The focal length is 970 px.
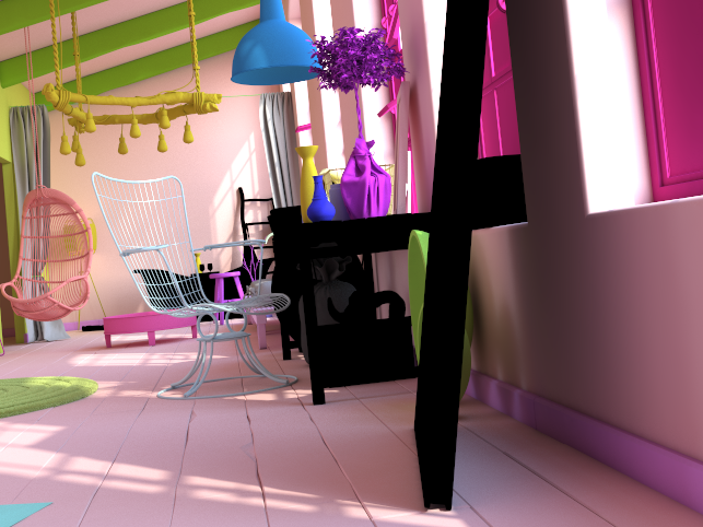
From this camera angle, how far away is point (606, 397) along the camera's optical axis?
2743 mm

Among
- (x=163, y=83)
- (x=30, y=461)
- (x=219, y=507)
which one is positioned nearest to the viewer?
(x=219, y=507)

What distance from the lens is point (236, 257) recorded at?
13.5 metres

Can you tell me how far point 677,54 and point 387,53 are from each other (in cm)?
216

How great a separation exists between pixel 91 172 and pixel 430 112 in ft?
31.5

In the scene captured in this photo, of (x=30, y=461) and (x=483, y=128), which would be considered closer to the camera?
(x=30, y=461)

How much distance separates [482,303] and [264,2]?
2.37 meters

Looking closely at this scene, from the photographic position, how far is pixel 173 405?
189 inches

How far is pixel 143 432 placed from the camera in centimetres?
407

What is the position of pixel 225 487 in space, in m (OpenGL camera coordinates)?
(-0.37, -0.66, -2.92)

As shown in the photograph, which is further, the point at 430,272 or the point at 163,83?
the point at 163,83

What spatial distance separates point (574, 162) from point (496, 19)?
4.89 ft

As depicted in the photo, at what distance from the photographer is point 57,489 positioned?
311 cm

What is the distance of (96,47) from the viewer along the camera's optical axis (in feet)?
36.5

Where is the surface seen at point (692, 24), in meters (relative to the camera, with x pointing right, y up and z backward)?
(0.88, 0.62, -2.47)

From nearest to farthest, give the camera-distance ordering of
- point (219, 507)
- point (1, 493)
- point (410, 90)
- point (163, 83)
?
point (219, 507) < point (1, 493) < point (410, 90) < point (163, 83)

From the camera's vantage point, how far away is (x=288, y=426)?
152 inches

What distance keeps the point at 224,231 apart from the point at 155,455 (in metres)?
10.1

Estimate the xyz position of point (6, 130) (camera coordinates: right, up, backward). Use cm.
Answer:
(-398, 153, -1110)

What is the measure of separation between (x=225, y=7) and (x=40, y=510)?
929cm

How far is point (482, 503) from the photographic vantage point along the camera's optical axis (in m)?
2.46

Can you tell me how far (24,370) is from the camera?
7.66 metres

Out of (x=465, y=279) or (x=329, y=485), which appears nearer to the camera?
(x=465, y=279)
